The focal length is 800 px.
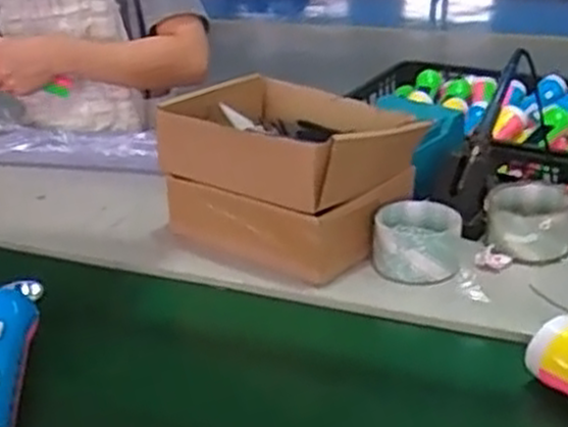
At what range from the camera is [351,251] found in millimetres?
790

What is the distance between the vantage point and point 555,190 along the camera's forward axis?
0.847m

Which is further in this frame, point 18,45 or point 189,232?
point 18,45

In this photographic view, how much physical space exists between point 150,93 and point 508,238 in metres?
0.709

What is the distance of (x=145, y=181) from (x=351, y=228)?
1.172ft

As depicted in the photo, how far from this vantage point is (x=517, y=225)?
78.6 centimetres

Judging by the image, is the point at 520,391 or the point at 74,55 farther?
the point at 74,55

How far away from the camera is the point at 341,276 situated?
30.82 inches

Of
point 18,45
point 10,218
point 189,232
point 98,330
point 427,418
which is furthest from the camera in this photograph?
point 18,45

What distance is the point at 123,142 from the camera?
1052 mm

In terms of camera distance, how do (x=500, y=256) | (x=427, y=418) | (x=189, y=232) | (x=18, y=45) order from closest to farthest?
(x=427, y=418)
(x=500, y=256)
(x=189, y=232)
(x=18, y=45)

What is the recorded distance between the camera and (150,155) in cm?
105.6

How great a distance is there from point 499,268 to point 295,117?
0.297m

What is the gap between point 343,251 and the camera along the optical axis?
78.2cm

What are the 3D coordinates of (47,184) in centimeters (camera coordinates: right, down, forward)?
(-32.0, -3.9, 107.8)

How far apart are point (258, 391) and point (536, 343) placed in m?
0.228

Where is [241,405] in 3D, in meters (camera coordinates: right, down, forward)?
(-0.035, 0.158, 0.661)

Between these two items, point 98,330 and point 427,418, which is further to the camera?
point 98,330

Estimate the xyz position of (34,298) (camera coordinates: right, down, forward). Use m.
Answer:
(-0.229, 0.078, 0.730)

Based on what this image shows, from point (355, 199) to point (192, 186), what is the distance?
177 mm

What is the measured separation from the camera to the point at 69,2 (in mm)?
1251

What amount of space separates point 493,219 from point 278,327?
9.82 inches

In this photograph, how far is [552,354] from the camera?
0.608 meters
